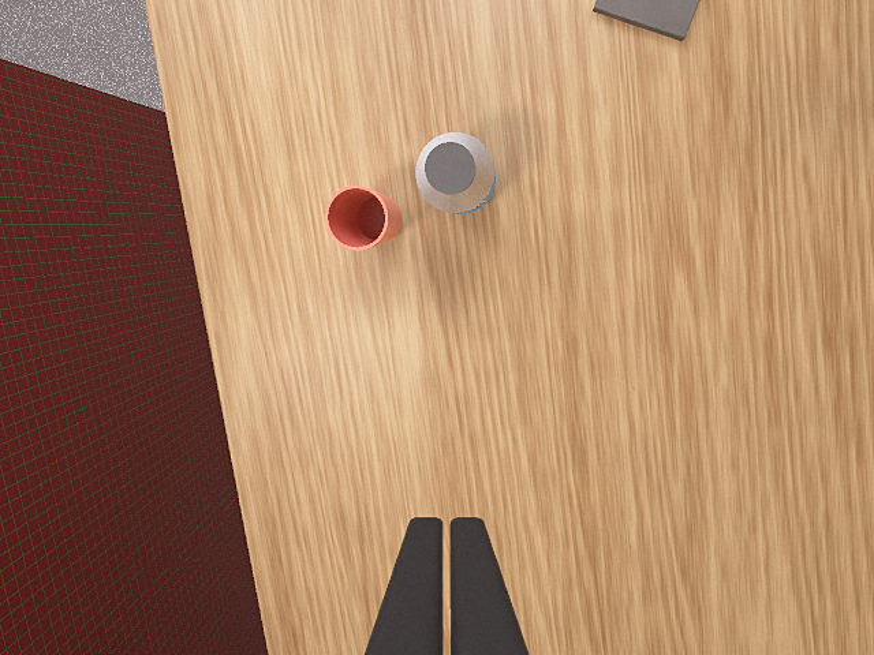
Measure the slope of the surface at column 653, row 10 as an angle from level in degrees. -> 0
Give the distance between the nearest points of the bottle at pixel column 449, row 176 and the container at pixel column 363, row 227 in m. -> 0.026
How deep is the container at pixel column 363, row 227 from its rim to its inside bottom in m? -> 0.075
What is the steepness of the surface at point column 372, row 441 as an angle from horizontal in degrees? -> 0
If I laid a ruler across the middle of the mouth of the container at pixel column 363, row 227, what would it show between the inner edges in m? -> 0.039
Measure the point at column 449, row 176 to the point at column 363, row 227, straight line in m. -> 0.144
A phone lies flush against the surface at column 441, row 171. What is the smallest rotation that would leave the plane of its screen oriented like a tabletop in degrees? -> 0
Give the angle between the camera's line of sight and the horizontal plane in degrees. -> 79
